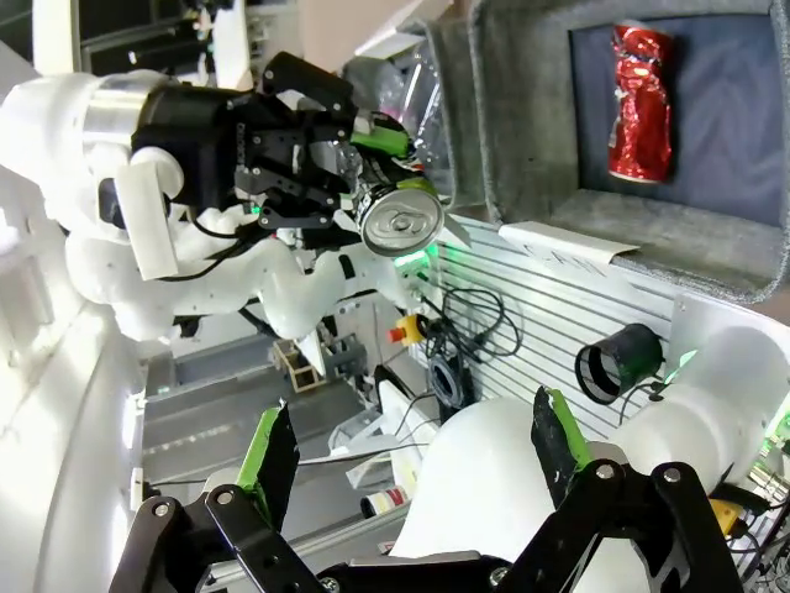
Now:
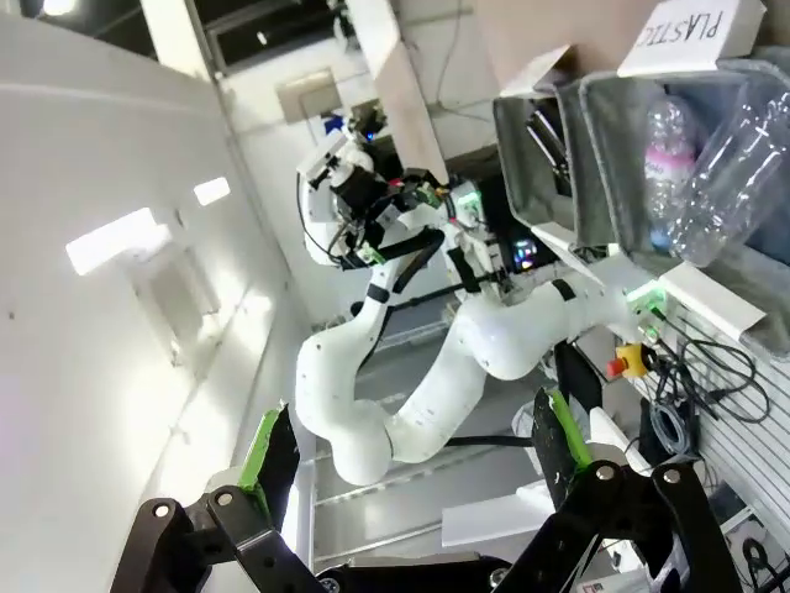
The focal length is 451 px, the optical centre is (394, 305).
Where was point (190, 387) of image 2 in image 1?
[24, 390]
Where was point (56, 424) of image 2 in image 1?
out of view
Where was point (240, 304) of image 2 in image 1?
[73, 322]
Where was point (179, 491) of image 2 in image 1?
[10, 488]
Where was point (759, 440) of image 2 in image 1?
[518, 371]
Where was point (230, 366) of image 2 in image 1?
[61, 379]
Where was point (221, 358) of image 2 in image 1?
[53, 369]
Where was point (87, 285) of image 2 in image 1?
out of view
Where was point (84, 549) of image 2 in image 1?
out of view
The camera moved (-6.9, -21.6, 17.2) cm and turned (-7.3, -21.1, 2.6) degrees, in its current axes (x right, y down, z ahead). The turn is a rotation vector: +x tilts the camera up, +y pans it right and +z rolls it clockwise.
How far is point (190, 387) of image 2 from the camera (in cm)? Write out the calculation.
In image 1: (24, 390)
Lens distortion: too large to triangulate
Depth by eye ≈ 258.7 cm
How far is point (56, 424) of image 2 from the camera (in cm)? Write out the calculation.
In image 1: out of view, so can't triangulate
Depth by eye ≈ 143.0 cm
